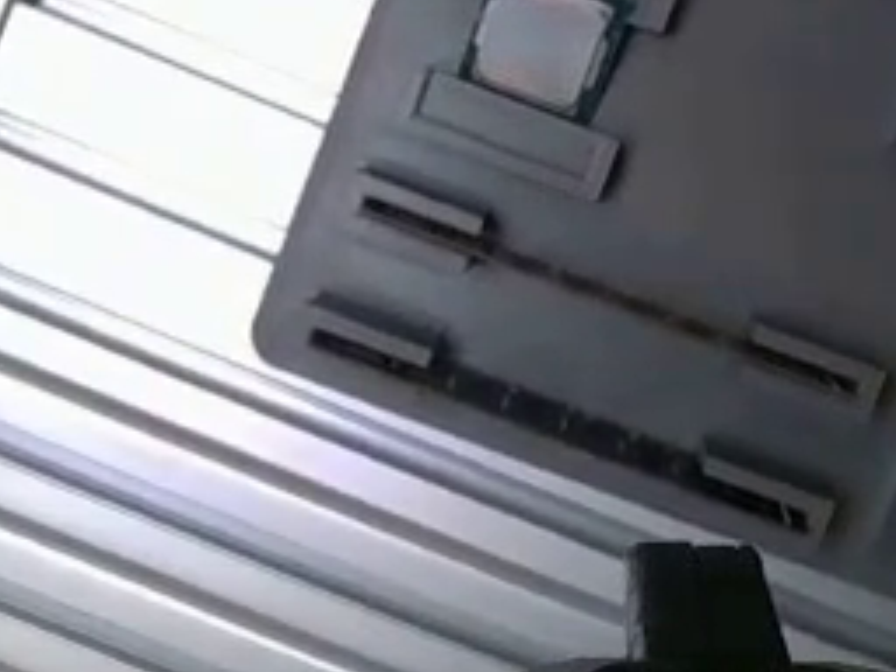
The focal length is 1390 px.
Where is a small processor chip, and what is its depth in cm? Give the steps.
Location: (537, 36)
Edges: (482, 18), (606, 67)
Size in pixels = √((606 - 482)² + (67 - 18)²) = 133 px
Actual size ≈ 3.5 cm
Depth = focal length × actual size / size in pixels = 1390 × 3.5 / 133 = 36.6 cm
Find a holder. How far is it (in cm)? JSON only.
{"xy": [876, 257], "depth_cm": 37.1}
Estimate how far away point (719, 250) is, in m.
0.371
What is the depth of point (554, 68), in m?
0.364
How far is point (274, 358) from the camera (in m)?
0.369
